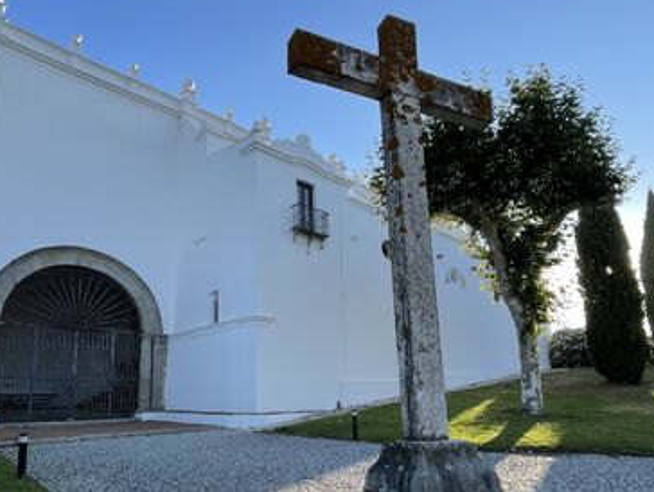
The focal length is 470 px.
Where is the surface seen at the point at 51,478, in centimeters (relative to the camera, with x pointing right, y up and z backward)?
(-397, -333, -606)

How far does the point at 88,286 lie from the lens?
14677 mm

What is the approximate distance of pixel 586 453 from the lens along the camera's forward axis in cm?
717

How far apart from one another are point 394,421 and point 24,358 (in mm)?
10758

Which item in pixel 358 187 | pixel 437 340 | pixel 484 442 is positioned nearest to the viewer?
pixel 437 340

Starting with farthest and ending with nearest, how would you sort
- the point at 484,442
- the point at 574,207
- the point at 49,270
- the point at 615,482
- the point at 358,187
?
the point at 358,187 > the point at 49,270 > the point at 574,207 > the point at 484,442 > the point at 615,482

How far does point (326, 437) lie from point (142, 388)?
7.60 metres

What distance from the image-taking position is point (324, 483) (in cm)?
580

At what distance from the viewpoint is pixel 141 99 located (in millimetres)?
17523

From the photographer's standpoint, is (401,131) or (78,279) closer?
(401,131)

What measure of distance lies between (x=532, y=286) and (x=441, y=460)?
1018cm

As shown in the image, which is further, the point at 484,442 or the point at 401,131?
the point at 484,442

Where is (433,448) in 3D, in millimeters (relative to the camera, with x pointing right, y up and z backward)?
(557, -1070, -2373)

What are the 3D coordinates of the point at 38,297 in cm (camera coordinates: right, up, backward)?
(-881, -159, -1365)

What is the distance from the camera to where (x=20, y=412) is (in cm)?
1257

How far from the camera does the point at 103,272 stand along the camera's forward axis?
48.7 ft

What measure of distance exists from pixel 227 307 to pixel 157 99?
9.03m

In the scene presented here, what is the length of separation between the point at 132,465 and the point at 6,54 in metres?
13.9

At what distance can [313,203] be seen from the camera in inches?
634

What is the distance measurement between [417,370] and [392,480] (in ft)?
1.98

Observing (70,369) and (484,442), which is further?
(70,369)

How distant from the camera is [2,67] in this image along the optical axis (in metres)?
14.6

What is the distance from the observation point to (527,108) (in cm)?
1159
